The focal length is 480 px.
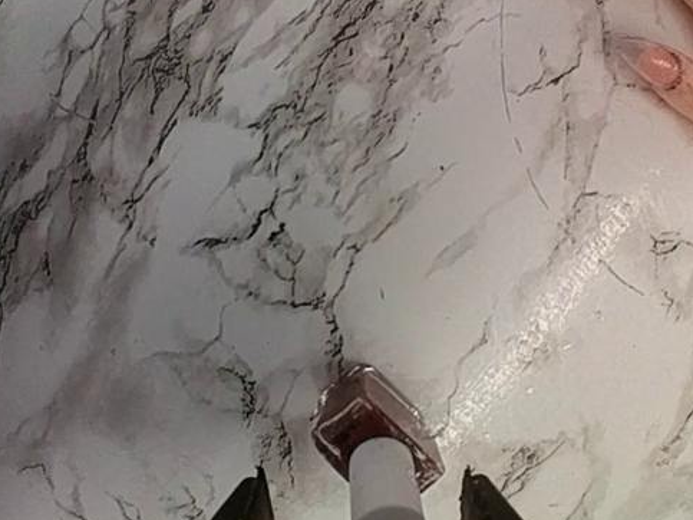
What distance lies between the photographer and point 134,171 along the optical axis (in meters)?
0.14

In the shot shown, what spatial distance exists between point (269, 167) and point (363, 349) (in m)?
0.06

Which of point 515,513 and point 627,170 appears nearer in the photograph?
point 515,513

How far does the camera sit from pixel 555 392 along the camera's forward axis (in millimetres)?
150

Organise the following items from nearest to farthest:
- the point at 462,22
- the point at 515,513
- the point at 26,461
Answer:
the point at 515,513
the point at 462,22
the point at 26,461

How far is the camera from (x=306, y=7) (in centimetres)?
13.8

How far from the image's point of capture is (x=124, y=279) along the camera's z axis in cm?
14.9

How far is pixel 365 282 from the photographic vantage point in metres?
0.15

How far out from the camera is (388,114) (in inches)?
5.57

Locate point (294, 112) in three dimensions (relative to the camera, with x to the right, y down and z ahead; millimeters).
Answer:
(-16, -44, 142)

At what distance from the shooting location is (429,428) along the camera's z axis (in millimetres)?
152

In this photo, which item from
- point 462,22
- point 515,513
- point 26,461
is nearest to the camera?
point 515,513

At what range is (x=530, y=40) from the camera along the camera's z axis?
0.452 feet

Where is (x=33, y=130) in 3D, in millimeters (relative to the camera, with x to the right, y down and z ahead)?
(-111, -45, 143)

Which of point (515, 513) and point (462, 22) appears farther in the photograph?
point (462, 22)

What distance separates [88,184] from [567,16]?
0.558ft

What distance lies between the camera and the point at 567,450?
15.3 cm

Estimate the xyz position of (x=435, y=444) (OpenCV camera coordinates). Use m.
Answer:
(0.027, 0.057, 0.141)

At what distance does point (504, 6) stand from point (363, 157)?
0.226ft

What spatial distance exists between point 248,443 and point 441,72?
13.5 cm

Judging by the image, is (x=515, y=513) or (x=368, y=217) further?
(x=368, y=217)

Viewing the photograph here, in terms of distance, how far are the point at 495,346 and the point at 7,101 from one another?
193 mm
